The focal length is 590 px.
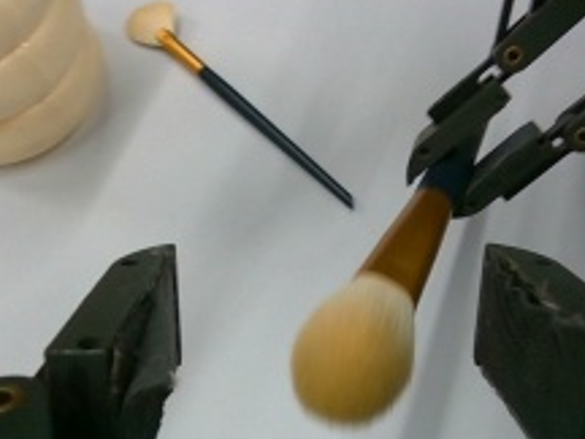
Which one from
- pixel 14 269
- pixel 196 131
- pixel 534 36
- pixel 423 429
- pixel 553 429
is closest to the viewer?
pixel 553 429

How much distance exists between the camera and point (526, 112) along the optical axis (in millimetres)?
304

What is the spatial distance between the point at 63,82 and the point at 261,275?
4.99 inches

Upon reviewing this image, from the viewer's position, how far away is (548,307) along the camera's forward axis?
0.080 metres

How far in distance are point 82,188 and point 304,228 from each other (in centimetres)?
11.0

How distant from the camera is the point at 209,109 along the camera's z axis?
306 mm

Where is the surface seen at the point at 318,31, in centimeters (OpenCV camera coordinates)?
(1.4, -10.3, 32.8)

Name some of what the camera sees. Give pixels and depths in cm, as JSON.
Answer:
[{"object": "brush", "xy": [380, 318], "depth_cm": 10.9}]

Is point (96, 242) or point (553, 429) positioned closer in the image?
point (553, 429)

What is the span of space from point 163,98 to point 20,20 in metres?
0.091

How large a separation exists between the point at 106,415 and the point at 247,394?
0.182 meters

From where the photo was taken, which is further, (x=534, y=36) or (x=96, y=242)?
(x=96, y=242)

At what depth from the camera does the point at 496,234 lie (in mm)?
277

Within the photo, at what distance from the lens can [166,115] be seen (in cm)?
30.4

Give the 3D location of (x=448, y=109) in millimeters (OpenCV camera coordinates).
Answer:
(48, -34, 184)

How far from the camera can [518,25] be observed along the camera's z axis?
0.551ft

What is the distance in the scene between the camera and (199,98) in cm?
30.8

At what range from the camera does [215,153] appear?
295mm
